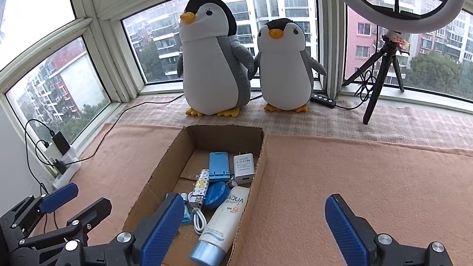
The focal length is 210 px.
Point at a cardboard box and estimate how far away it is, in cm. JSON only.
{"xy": [185, 158], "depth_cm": 39.7}
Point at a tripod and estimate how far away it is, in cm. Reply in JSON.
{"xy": [389, 48], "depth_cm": 33.6}
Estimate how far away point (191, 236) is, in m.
0.284
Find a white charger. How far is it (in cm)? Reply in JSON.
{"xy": [244, 163], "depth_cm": 34.8}
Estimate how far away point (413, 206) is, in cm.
25.8
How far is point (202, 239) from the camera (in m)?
0.247
